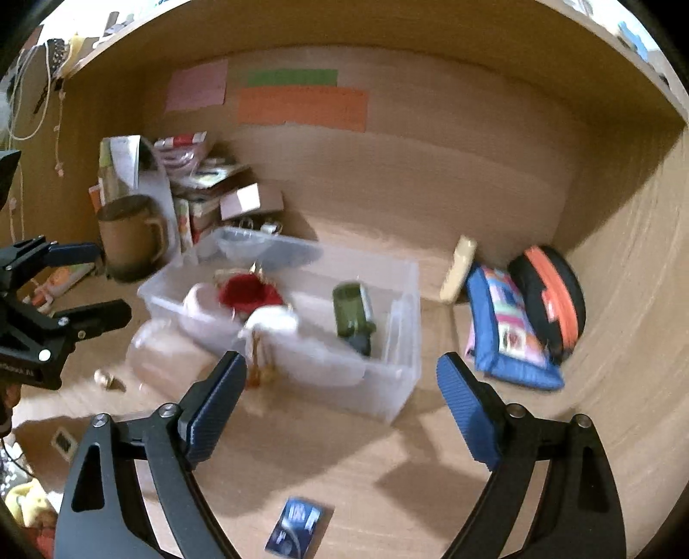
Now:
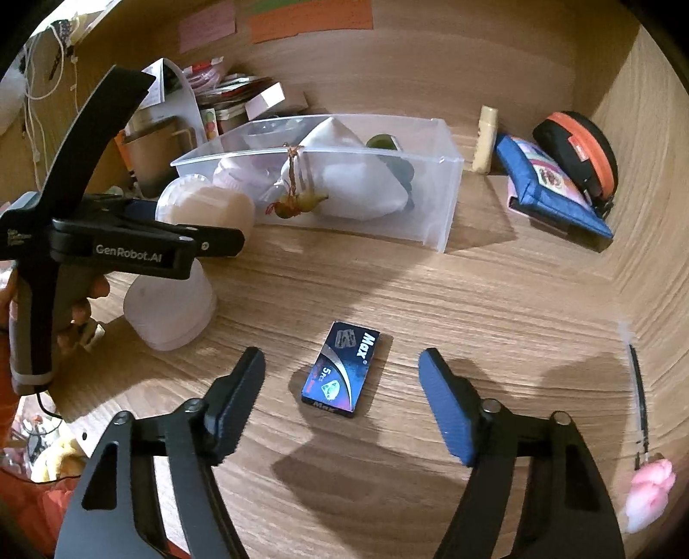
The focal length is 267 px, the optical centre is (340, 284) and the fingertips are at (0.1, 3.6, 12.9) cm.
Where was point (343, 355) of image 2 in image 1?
[294, 527]
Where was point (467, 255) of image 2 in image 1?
[412, 427]
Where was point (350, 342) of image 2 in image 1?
[301, 515]
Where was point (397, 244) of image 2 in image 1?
[349, 416]
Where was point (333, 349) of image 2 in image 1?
[288, 520]
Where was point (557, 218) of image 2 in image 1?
[510, 381]
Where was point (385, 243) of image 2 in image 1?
[338, 414]
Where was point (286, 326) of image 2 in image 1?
[243, 488]
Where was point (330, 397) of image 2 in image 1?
[285, 551]
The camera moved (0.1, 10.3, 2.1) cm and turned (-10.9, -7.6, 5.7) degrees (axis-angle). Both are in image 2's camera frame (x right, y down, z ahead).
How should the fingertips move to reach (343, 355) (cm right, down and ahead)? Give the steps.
In image 1: (294, 527)
Lens distortion: too large to triangulate
Estimated depth ≈ 13.3 cm
Right of the camera = (x − centre x) × depth ÷ focal length = (343 − 340) × 13.3 ÷ 267 = 0.1 cm
Down from the camera = (y − centre y) × depth ÷ focal length = (355 − 284) × 13.3 ÷ 267 = 3.5 cm
From the fingertips = (right, down, depth) − fingertips = (0.1, 3.5, 13.3) − (0.1, 3.6, 12.9) = (0.0, -0.1, 0.4) cm
Between the fingers? yes
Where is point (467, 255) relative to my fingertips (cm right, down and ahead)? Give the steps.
In image 1: (412, 427)
Lens distortion: too large to triangulate
Estimated depth ≈ 19.8 cm
Right of the camera ≈ 10.3 cm
Down from the camera ≈ -2.4 cm
From the fingertips = (right, down, depth) − fingertips = (10.3, -2.4, 19.8) − (0.1, 3.6, 12.9) = (10.2, -6.0, 6.9) cm
Between the fingers? no
